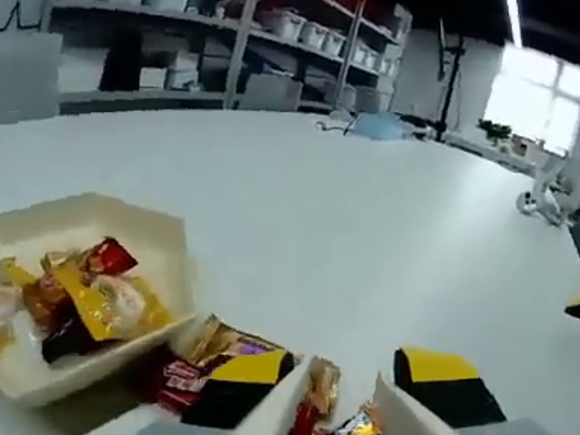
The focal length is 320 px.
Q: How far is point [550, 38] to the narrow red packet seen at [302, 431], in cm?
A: 571.0 cm
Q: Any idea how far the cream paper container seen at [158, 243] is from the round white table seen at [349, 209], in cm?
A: 26.0 cm
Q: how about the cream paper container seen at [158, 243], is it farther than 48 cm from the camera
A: no
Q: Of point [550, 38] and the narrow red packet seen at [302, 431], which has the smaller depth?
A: the narrow red packet seen at [302, 431]
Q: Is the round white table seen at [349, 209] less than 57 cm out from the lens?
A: yes
